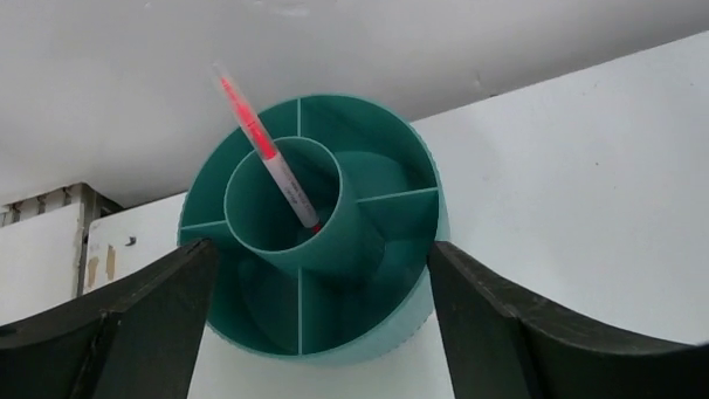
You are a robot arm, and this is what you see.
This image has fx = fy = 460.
As seen from the wrist camera, should the pale pink pen @ 247,118 be pushed left or right so that it lines up with the gripper?
Right
The round teal organizer @ 336,296 won't move. To reach it, does the pale pink pen @ 247,118 go up or down in the image?
Down
